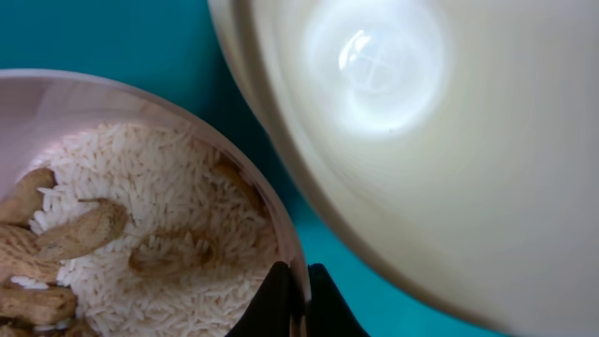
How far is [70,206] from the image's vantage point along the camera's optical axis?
0.093 metres

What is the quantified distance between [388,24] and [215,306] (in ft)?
0.373

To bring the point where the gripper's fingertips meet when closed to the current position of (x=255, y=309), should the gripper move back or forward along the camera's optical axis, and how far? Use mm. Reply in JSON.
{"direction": "back", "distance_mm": 31}

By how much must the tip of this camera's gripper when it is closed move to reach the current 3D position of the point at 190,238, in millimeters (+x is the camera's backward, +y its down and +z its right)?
(-6, -11, -36)

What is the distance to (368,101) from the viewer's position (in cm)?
11.2

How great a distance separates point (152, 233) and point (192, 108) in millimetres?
44

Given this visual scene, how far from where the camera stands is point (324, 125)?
111 mm

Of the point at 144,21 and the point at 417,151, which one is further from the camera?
the point at 417,151

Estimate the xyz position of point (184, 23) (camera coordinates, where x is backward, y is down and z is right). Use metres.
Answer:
(-0.098, -0.047, -0.038)

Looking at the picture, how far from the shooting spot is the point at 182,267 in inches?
3.98

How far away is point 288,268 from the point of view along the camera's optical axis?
0.088 meters

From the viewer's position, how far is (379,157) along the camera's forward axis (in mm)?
116

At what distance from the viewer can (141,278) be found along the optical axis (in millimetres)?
99

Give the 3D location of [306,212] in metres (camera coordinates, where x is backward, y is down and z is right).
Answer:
(-0.117, 0.016, 0.002)

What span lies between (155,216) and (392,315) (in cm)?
10.4

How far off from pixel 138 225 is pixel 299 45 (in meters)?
0.080

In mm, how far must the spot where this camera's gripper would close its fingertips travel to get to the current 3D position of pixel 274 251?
13

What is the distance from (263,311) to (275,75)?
0.075 metres

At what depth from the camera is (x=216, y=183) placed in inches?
3.92

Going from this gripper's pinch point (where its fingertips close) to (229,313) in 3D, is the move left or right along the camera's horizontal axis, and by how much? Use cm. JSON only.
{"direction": "left", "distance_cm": 2.3}

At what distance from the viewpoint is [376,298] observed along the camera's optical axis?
12.8 cm

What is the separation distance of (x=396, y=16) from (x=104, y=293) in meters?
0.133

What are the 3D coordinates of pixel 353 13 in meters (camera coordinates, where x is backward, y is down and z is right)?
(-0.102, -0.052, 0.018)
